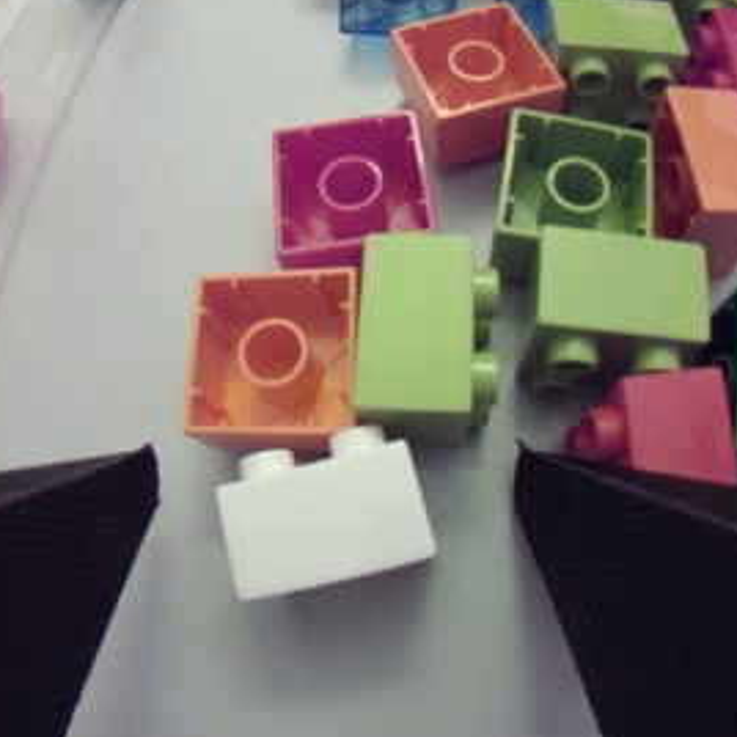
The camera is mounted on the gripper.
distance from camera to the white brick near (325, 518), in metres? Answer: about 0.092 m
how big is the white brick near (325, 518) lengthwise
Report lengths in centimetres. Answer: about 3.2 cm
